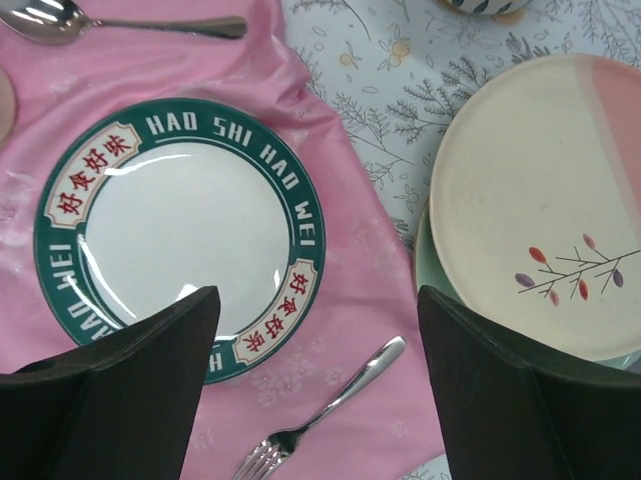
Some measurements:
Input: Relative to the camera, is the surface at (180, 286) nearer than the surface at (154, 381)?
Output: no
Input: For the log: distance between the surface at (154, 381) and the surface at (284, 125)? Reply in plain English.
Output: 216 millimeters or so.
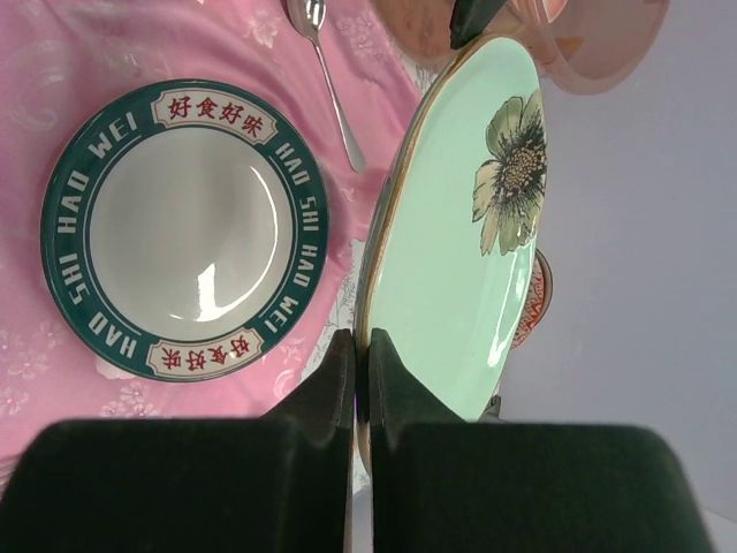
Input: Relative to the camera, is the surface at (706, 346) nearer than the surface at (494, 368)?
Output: no
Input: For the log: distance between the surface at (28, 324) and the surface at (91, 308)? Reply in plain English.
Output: 32 millimeters or so.
